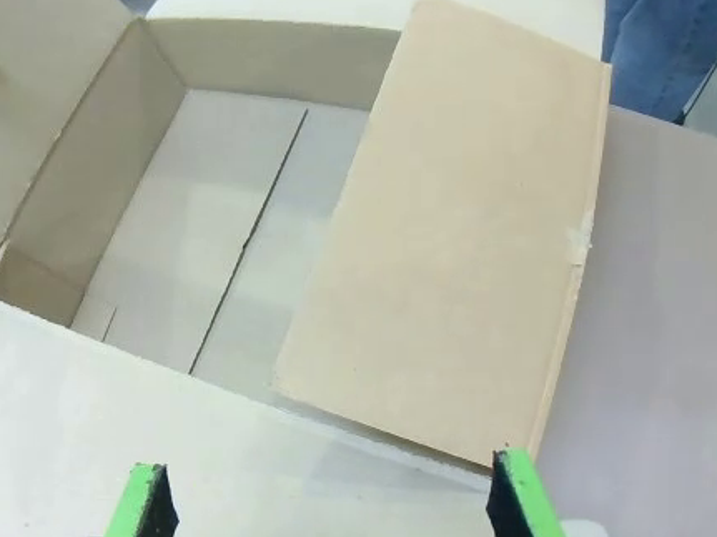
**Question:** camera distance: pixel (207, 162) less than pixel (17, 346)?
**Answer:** No

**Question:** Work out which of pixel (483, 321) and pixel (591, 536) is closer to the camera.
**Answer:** Pixel (591, 536) is the nearer one.

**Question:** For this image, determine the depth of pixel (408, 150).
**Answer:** It's about 11.5 in away.

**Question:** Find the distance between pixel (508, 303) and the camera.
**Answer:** About 10.7 in.

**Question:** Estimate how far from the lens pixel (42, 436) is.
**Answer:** 11.6 in, roughly.

